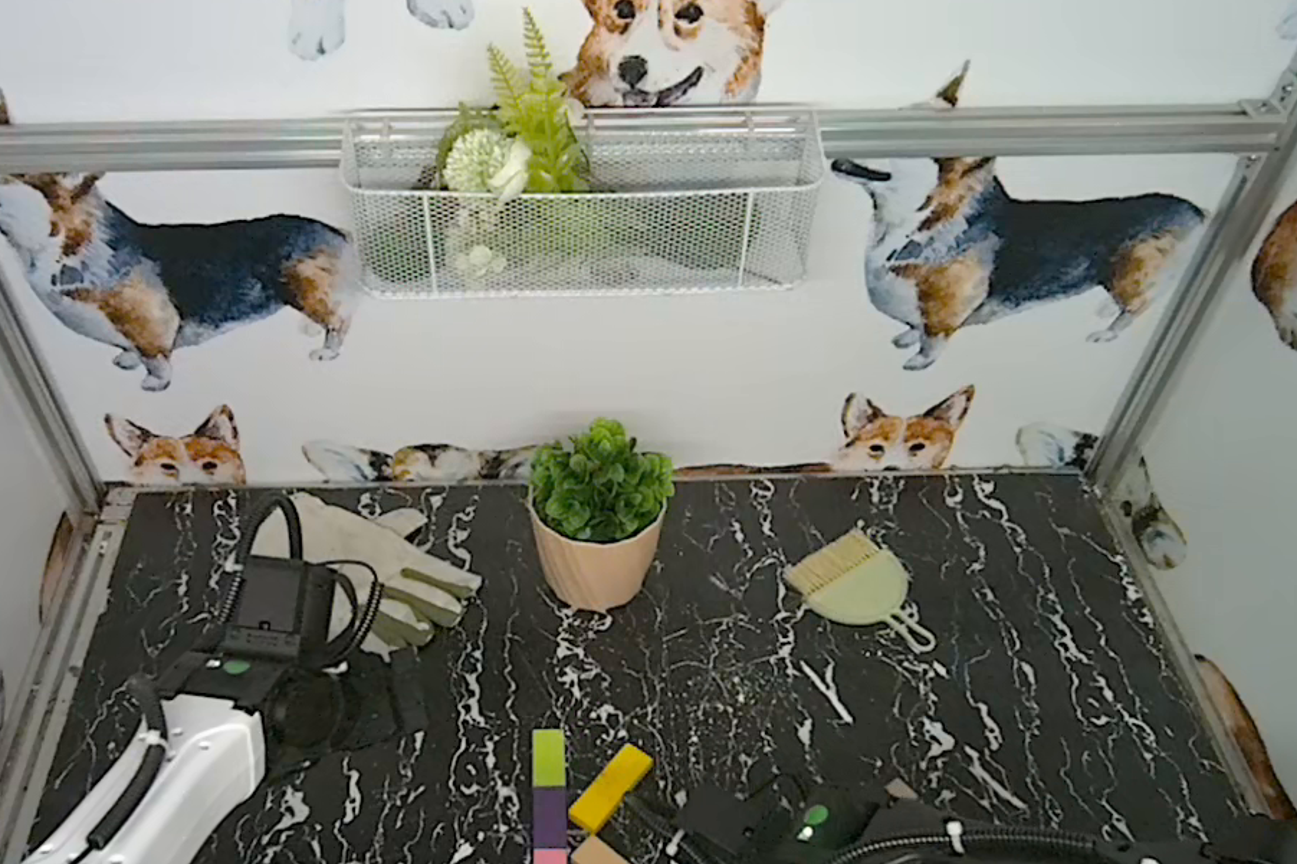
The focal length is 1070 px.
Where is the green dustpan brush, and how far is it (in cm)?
(860, 581), 114.5 cm
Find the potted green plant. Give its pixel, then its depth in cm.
(598, 501), 103.6 cm
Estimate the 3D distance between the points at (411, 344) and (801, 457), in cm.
47.6
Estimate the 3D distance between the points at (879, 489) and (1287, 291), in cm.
42.5
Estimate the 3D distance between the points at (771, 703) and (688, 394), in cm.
38.3
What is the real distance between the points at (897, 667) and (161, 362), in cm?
83.0
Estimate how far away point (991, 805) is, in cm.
97.6
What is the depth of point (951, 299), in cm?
111.0
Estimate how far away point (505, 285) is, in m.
0.931
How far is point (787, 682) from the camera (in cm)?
107.1
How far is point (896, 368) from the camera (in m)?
1.169
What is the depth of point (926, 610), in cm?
112.6
